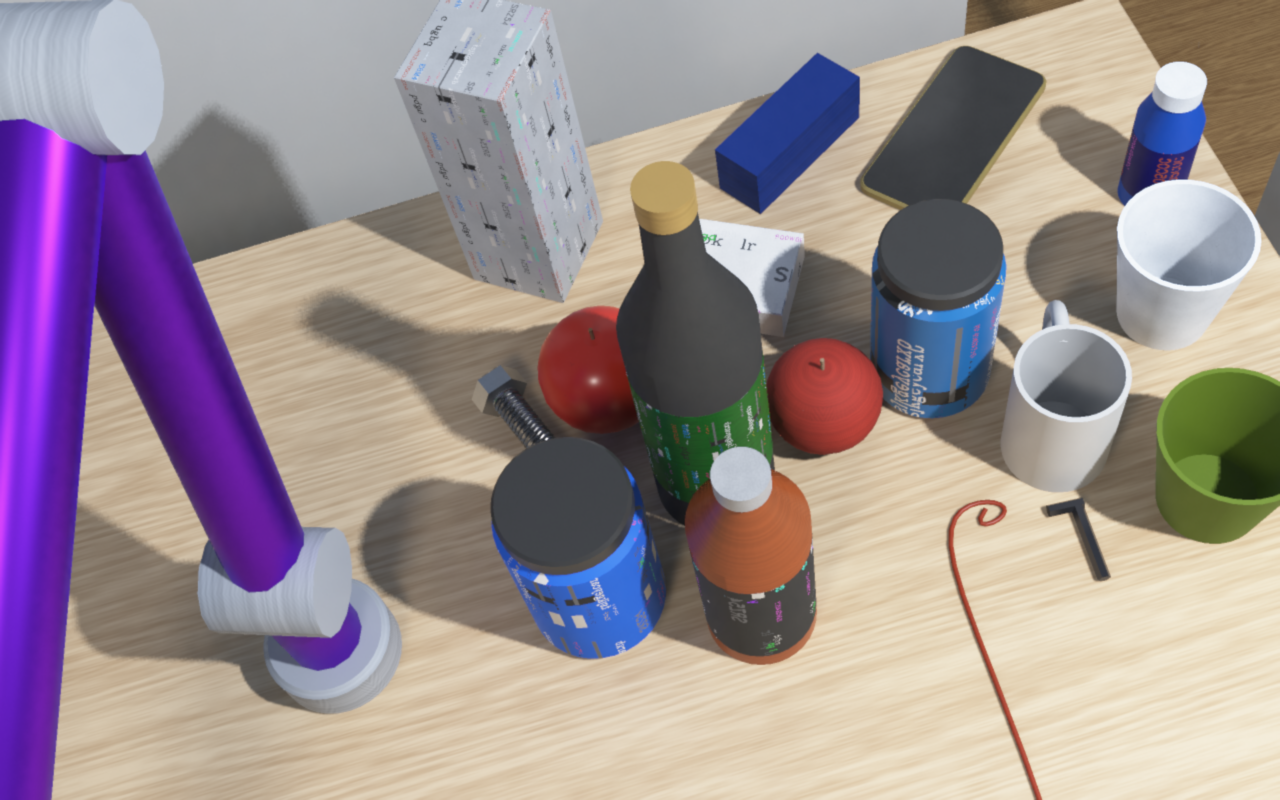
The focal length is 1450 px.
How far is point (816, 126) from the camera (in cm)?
101.6
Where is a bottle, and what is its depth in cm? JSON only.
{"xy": [753, 558], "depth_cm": 74.5}
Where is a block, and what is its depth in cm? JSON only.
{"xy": [788, 133], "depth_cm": 100.5}
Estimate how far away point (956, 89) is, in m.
1.051
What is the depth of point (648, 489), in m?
0.931
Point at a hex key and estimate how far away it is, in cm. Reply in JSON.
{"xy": [1084, 532], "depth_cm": 87.2}
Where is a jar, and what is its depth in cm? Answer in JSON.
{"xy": [936, 306], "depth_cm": 81.9}
